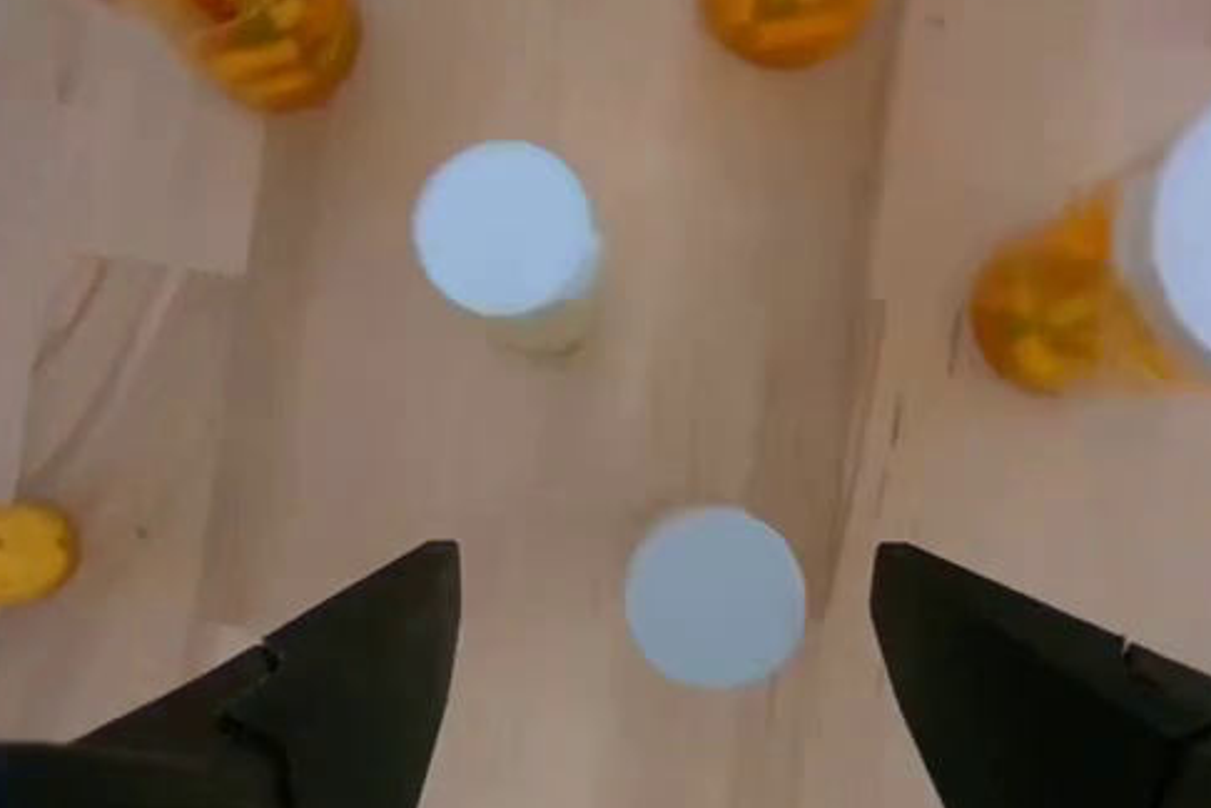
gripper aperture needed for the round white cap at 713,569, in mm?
about 25 millimetres
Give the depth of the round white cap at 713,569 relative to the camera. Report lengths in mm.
about 116 millimetres
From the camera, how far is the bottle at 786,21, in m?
about 0.167 metres
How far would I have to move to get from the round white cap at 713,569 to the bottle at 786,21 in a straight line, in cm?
about 11.9 centimetres
